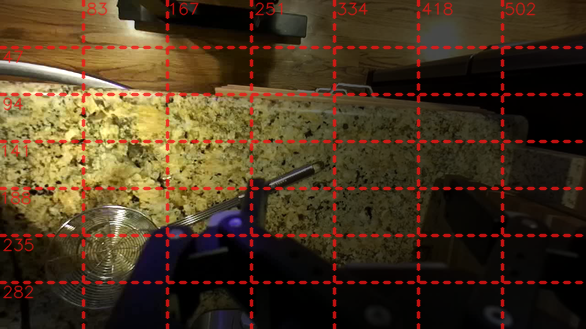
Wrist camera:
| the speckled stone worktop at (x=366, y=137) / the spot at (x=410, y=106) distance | 9.1 centimeters |
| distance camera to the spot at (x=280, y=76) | 139.9 centimeters |
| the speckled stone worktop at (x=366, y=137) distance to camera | 51.4 centimeters |
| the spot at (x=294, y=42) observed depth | 137.6 centimeters |
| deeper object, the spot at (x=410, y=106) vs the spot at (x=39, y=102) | the spot at (x=410, y=106) |
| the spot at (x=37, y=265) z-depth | 48.8 centimeters |
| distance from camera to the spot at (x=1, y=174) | 45.7 centimeters |
